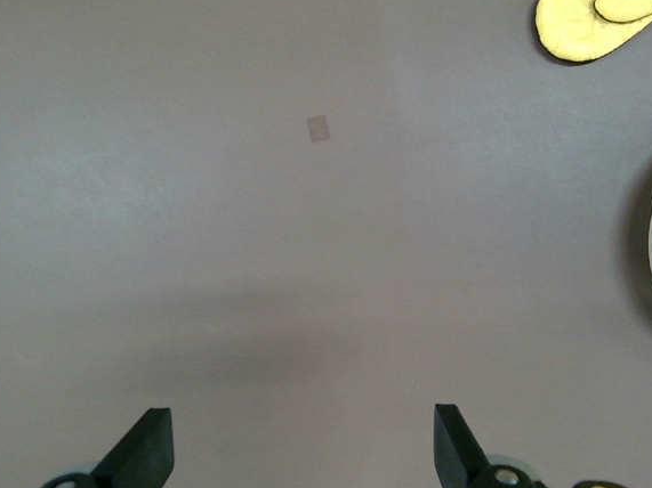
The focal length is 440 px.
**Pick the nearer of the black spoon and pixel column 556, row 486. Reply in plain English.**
I can't tell, because I don't see any black spoon.

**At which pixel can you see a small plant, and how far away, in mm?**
I can't spot any small plant.

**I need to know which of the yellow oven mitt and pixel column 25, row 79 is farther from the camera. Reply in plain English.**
It would be pixel column 25, row 79.

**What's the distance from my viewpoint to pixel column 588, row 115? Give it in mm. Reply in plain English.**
About 495 millimeters.

